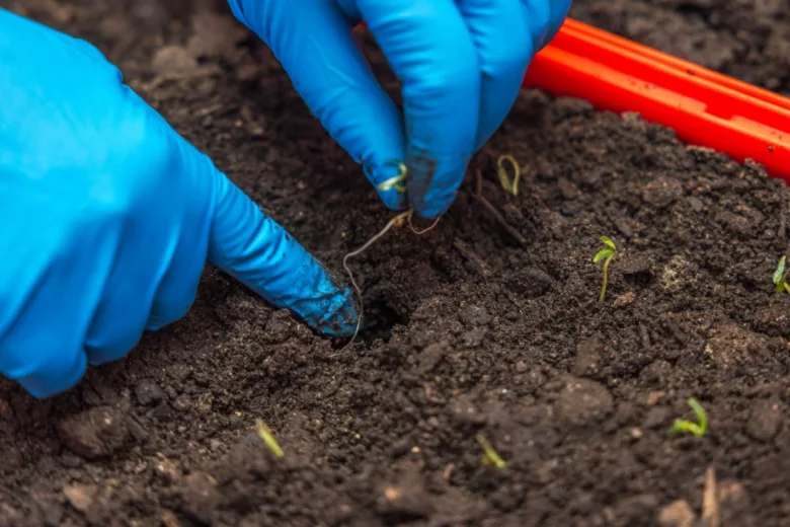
### Estimate how far from the lens the sprouting seedling @ <382, 232> is. In meters, please. Answer in JSON.
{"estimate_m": 0.339}

### In this picture, how far from the camera is the tiny twig in soil @ <494, 211> in meters? Answer in JSON.
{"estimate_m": 0.373}

### Can you tell how far the green sprout @ <607, 259> is from the camera in meters? Answer in JSON.
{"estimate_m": 0.346}

### At what distance from the camera does the surface at <520, 180> appear in meters? Answer in JSON.
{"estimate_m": 0.386}

### Distance between the surface at <651, 32> and the green sprout @ <607, 259> please
In meters, please. Answer in JSON.
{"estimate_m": 0.133}

### What is the distance between the camera and the surface at <651, 32> in meters? Answer in JSON.
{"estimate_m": 0.435}

### What's the range from the camera to the surface at <705, 238> in meters? Answer in JSON.
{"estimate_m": 0.362}

